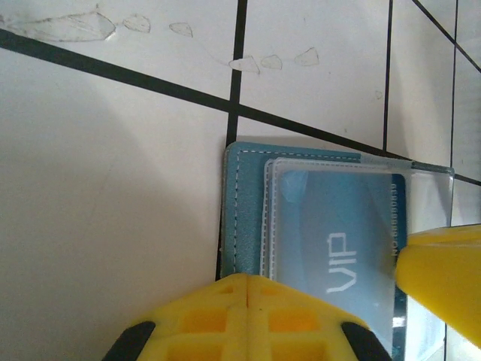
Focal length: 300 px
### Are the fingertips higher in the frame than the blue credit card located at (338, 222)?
No.

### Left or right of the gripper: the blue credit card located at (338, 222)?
Hmm, right.

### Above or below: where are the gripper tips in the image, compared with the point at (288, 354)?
In the image, the gripper tips are above the point at (288, 354).

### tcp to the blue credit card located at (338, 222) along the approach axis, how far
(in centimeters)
About 2 centimeters along the axis.

